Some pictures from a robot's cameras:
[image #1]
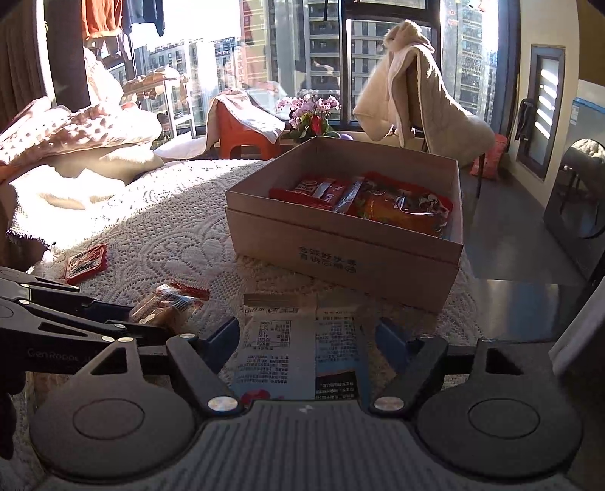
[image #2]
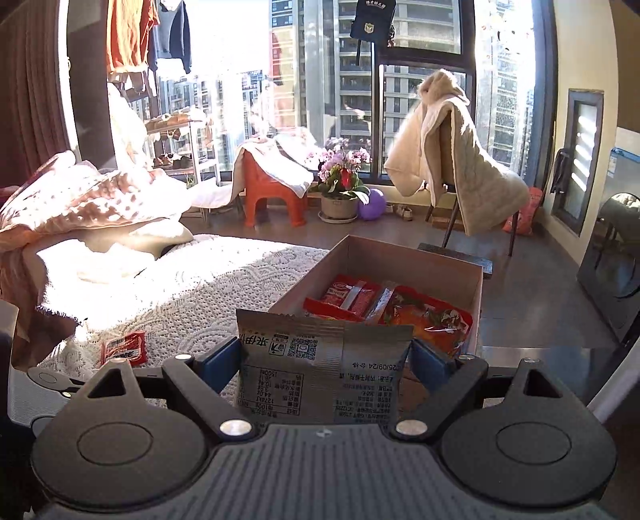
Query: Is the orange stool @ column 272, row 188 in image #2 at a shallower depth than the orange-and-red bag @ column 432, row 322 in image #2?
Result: No
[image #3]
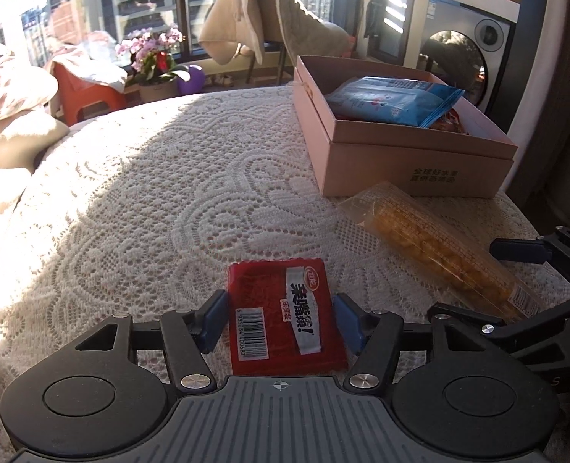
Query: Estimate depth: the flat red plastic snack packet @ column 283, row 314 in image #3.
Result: It's about 13.4 cm away.
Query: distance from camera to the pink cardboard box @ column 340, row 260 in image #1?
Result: That's 21.6 cm.
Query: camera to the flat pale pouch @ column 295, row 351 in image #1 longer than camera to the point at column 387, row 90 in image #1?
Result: No
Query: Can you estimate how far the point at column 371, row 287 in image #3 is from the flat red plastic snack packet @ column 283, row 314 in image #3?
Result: ~6.8 cm
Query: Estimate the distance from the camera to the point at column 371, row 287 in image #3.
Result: I'd estimate 17.4 cm.
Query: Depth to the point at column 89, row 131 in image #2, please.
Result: Close to 69.3 cm.
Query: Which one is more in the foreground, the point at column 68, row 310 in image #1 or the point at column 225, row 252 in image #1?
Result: The point at column 68, row 310 in image #1.
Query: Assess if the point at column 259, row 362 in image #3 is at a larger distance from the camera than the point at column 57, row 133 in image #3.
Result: No
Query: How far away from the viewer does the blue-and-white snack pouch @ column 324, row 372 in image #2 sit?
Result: Maybe 11.6 cm.
